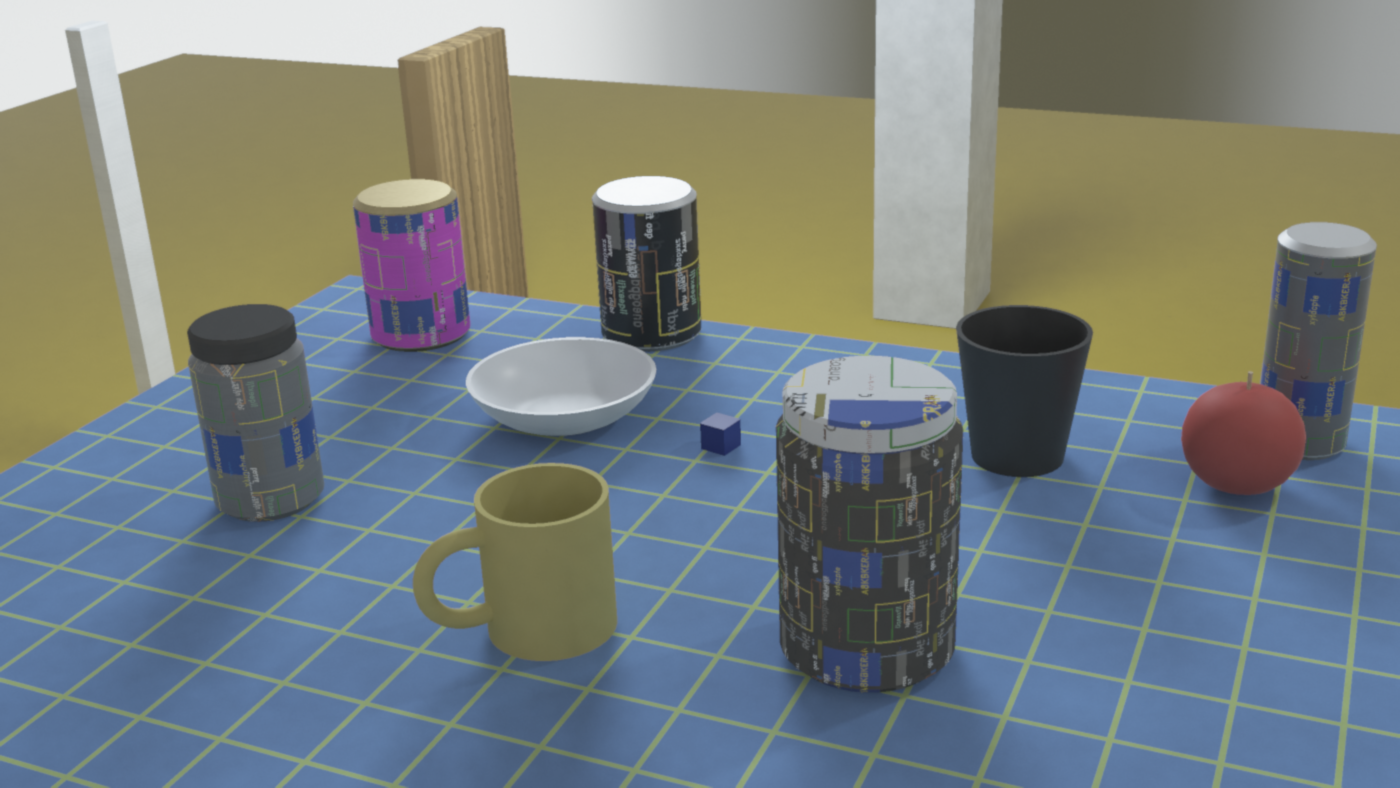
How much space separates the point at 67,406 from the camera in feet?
10.877

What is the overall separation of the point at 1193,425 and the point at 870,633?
279 mm

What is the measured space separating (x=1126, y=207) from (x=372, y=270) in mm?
3461

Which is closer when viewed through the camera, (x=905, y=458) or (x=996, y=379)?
(x=905, y=458)

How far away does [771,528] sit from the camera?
887mm

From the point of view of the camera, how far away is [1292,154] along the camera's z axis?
183.30 inches

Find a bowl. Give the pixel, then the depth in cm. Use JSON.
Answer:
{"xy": [561, 384], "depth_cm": 106.4}

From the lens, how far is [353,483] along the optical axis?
95.6cm

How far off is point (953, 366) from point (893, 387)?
37.8 centimetres

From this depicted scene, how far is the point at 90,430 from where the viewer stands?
104.0 cm

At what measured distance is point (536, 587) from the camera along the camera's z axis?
0.757 meters

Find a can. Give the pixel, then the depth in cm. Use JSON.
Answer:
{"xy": [1319, 327], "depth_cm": 89.9}

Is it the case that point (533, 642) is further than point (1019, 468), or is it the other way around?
point (1019, 468)

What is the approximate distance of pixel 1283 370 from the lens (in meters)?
0.921

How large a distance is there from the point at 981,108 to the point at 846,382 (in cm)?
279.2

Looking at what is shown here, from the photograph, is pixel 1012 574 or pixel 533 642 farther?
pixel 1012 574

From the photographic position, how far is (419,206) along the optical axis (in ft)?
3.607

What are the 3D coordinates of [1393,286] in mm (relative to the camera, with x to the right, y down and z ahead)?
(1618, -251, 3661)

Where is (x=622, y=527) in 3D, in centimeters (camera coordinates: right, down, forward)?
(-4.4, 7.6, 89.4)
